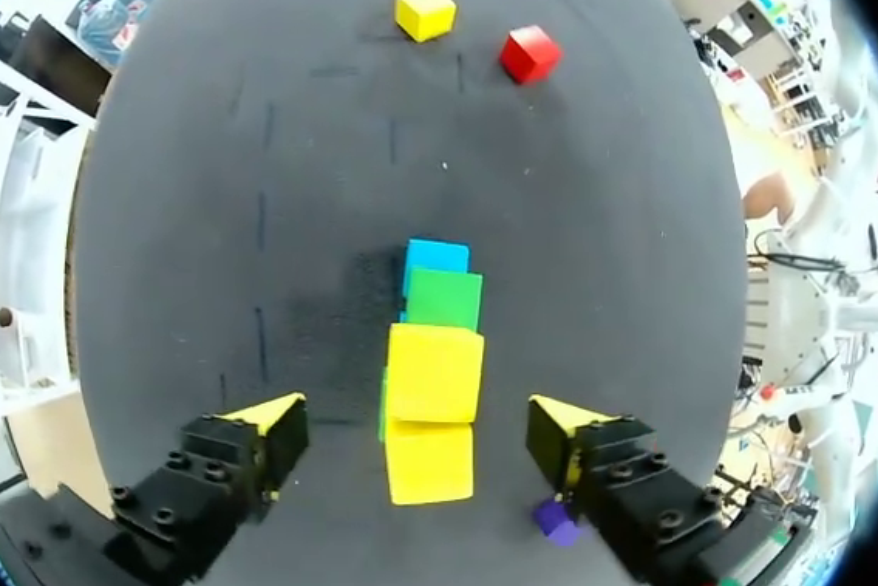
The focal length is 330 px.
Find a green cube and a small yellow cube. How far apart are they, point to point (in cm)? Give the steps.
Green cube: pixel (442, 297), depth ~ 13.3 cm
Small yellow cube: pixel (428, 455), depth ~ 10.2 cm
Offset in the image plane ~ 5.4 cm
Depth offset = 13.3 - 10.2 = 3.1 cm
Distance = sqrt(offset in the image plane**2 + depth offset**2) = sqrt(5.4**2 + 3.1**2) = 6.2 cm
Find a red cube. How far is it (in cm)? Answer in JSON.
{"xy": [529, 56], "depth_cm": 16.9}
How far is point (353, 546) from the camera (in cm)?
18.4
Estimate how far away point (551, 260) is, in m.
0.20
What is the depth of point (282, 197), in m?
0.19
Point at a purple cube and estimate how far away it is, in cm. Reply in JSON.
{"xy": [552, 520], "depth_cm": 17.3}
